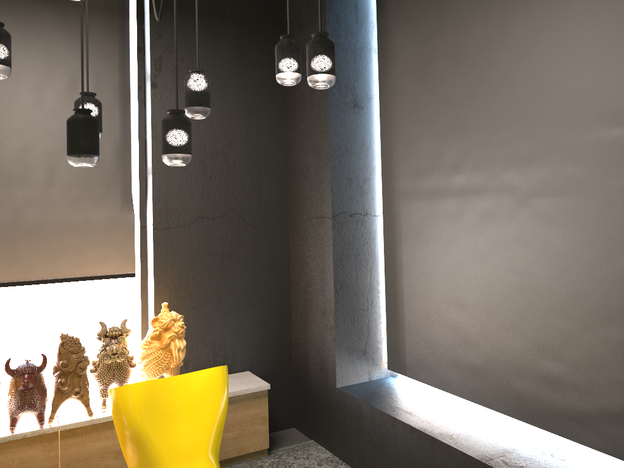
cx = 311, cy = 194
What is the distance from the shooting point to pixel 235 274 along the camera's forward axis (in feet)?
13.8

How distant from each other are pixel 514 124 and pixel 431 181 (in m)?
0.74

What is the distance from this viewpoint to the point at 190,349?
4.01 metres

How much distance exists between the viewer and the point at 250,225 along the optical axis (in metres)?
4.29

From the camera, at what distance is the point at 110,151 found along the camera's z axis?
13.2 ft

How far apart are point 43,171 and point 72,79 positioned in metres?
0.70

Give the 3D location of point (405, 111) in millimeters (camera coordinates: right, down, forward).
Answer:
(661, -592, 3810)

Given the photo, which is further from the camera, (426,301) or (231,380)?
(231,380)

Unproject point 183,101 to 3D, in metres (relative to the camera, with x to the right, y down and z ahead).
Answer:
(-0.97, -0.71, 4.07)

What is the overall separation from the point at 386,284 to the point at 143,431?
6.49 ft

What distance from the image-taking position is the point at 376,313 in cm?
402

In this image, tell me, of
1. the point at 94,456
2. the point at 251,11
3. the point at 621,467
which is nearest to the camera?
the point at 621,467

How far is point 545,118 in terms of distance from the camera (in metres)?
2.82

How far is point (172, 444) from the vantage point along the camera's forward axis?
9.20 ft

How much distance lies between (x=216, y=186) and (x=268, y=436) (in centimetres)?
187

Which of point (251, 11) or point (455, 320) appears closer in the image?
point (455, 320)

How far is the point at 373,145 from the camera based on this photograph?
407 cm

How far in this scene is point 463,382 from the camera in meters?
3.34

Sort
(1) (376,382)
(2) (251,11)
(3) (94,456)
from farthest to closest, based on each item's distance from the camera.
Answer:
1. (2) (251,11)
2. (1) (376,382)
3. (3) (94,456)

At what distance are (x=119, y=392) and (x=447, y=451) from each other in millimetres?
1743

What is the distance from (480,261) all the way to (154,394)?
1981 millimetres

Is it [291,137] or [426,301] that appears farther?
[291,137]

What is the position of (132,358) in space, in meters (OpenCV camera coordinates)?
(-1.16, 1.05, 3.47)
